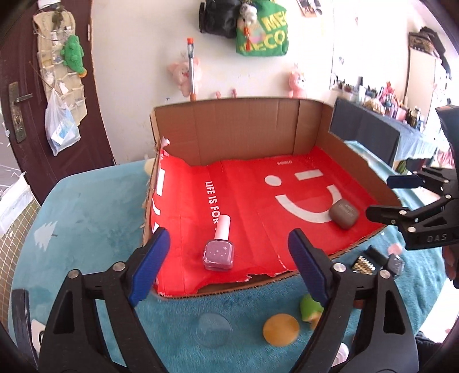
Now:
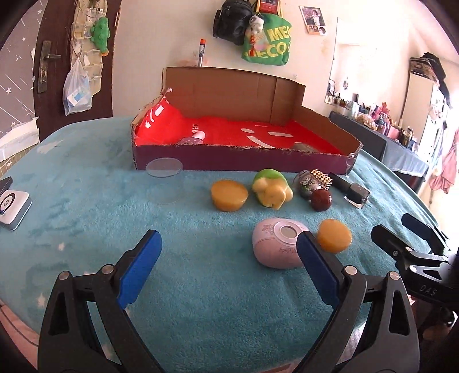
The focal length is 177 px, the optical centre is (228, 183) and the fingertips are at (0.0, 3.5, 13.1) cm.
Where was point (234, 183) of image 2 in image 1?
[285, 320]
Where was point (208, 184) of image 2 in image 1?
[254, 310]
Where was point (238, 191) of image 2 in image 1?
[290, 330]
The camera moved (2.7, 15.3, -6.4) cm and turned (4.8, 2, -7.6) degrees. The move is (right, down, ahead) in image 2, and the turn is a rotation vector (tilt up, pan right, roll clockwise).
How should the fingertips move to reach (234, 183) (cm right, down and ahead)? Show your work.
In image 1: (285, 320)
Lens distortion: too large to triangulate
Depth by eye ≈ 18.6 cm
Right of the camera = (x - centre x) * depth / focal length = (234 - 228) * 18.6 / 177 = 0.6 cm
Down from the camera = (y - centre y) * depth / focal length = (183 - 183) * 18.6 / 177 = 0.0 cm
From the fingertips = (right, down, depth) - fingertips = (0.6, 0.0, 18.6) - (0.0, 3.5, 13.1) = (0.6, -3.5, 5.5) cm
Between the fingers? no
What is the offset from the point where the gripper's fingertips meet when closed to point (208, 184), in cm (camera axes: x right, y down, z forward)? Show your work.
In image 1: (254, 310)
Lens distortion: too large to triangulate
Depth by eye ≈ 20.8 cm
Right of the camera = (x - centre x) * depth / focal length = (208 - 228) * 20.8 / 177 = -2.4 cm
Down from the camera = (y - centre y) * depth / focal length = (184 - 183) * 20.8 / 177 = 0.1 cm
From the fingertips = (right, down, depth) - fingertips = (-2.4, 0.1, 20.8) - (0.0, 3.5, 13.1) = (-2.4, -3.4, 7.7) cm
Between the fingers? no
